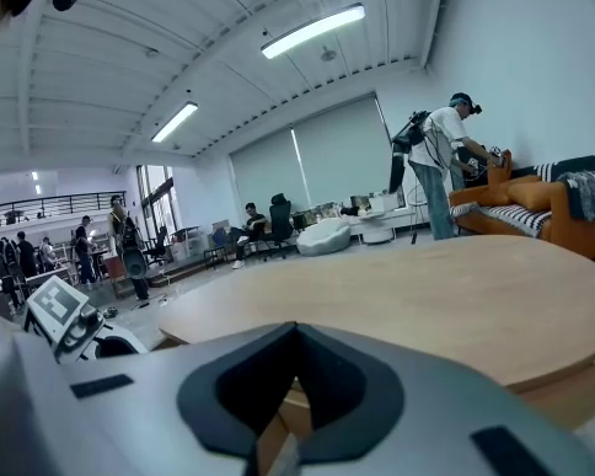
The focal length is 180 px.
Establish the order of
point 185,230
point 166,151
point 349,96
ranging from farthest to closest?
1. point 185,230
2. point 166,151
3. point 349,96

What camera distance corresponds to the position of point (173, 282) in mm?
3092

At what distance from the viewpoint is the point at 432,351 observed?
0.15 m

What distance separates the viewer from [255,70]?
206.9 cm

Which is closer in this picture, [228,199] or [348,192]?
[348,192]

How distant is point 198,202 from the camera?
4.59 metres

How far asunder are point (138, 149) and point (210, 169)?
5.666 feet

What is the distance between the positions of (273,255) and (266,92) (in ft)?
9.54

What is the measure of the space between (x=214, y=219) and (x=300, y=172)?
2.48m

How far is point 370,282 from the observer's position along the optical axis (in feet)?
1.13

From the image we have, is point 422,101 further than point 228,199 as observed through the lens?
No

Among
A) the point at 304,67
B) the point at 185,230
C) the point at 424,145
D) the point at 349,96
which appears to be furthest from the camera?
the point at 185,230

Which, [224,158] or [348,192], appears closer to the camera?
[348,192]

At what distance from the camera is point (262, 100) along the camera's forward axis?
9.298 feet

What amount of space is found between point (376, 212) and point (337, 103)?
84.84 inches

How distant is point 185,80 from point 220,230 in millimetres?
2885

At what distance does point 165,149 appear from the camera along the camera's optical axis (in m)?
3.42

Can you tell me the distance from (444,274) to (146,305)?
2884mm

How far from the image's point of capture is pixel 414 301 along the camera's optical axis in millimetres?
238

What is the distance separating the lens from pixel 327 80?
2592 mm

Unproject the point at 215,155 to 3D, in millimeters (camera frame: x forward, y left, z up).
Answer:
(4071, 1986, 1991)

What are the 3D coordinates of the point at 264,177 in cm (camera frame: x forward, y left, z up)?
(384.5, 70.4, 129.5)

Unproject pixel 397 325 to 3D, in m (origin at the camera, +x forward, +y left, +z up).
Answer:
(0.204, -0.126, -0.111)
